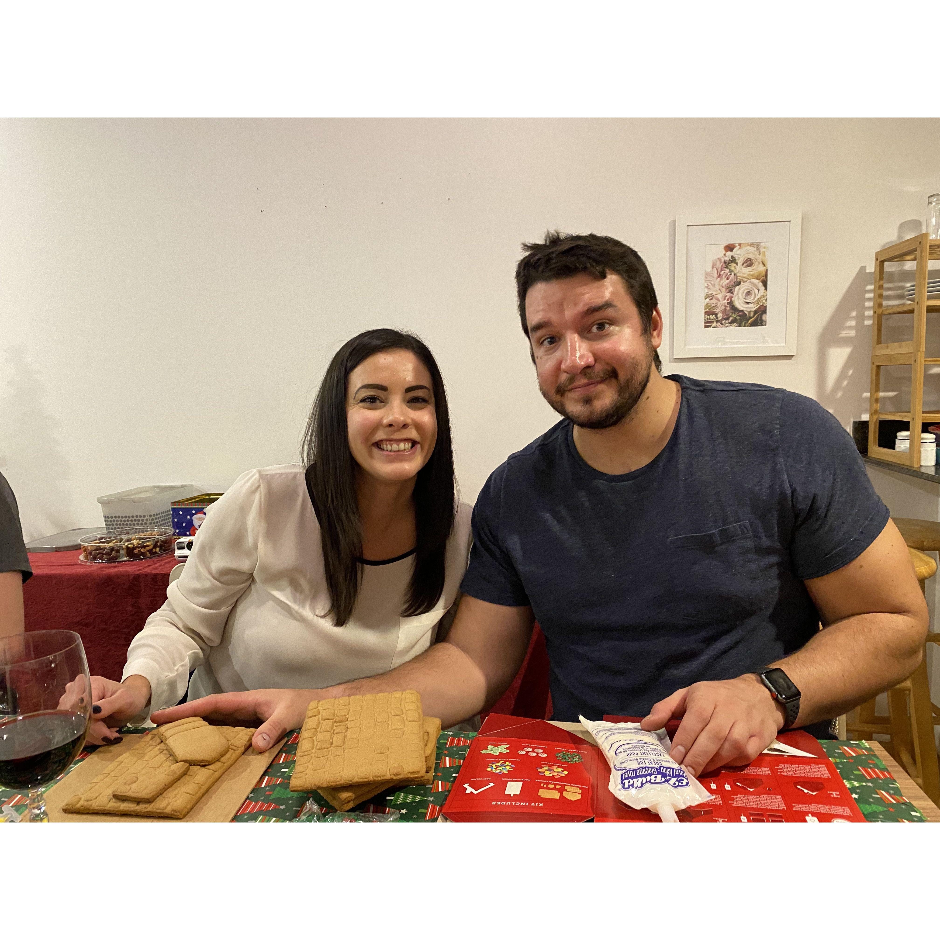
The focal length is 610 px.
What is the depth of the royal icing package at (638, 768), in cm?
52.0
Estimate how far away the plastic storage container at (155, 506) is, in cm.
146.3
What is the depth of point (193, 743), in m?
0.594
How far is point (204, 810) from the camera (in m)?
0.548
